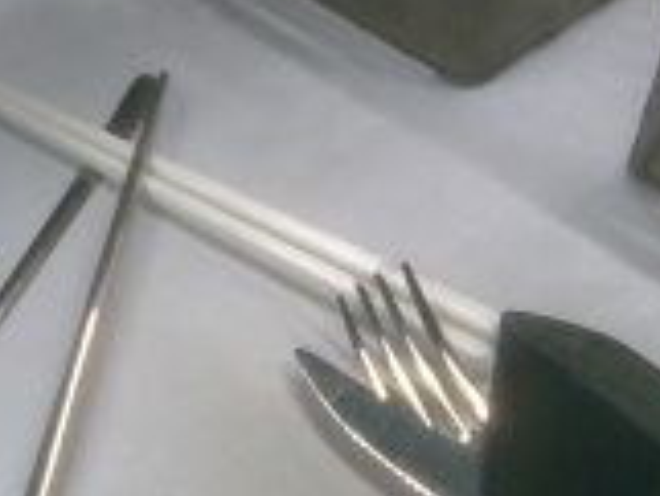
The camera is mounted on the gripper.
[INFO] the knife seen at x=387, y=440 distance from lens: 20.1 centimetres
[INFO] depth difference (the spot at pixel x=211, y=79 farther than the spot at pixel x=174, y=268): 5.7 centimetres
[INFO] farther item, the spot at pixel x=588, y=116 vs the fork seen at x=399, y=354: the spot at pixel x=588, y=116
